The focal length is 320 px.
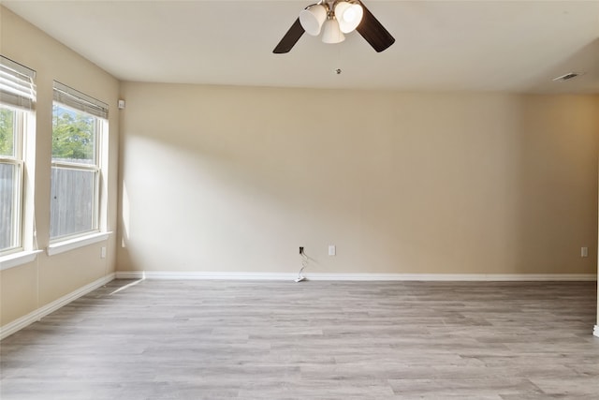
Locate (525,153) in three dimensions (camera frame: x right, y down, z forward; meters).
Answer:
(3.01, -0.62, 4.31)

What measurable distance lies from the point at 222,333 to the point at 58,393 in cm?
108

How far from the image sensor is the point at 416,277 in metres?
4.27

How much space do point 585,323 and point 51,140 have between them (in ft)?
16.7

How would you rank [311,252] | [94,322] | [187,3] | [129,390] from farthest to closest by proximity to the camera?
1. [311,252]
2. [94,322]
3. [187,3]
4. [129,390]

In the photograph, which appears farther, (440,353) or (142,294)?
(142,294)

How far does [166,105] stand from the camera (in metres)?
4.14

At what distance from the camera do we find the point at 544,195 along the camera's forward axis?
4320mm

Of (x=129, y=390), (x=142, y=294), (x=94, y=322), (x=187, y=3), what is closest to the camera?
(x=129, y=390)

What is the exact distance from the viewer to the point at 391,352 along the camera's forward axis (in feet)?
7.66

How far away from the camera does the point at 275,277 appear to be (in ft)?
13.8

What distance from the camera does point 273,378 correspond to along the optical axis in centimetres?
200

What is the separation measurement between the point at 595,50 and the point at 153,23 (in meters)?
3.90

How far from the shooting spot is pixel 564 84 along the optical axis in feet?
12.8

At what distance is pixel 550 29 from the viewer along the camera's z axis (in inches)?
102

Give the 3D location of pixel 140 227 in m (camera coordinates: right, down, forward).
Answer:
(-2.04, 0.35, 4.16)

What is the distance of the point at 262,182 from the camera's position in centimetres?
421

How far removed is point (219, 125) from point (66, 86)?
63.4 inches

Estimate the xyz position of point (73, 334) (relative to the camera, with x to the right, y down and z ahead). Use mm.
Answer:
(-1789, 1067, 2562)

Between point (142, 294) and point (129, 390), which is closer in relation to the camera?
point (129, 390)

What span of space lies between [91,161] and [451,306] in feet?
14.0

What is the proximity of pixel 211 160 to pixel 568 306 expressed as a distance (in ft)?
14.1
